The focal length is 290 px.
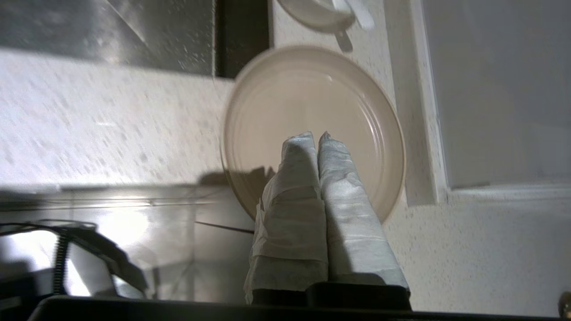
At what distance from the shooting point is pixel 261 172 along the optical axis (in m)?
0.266

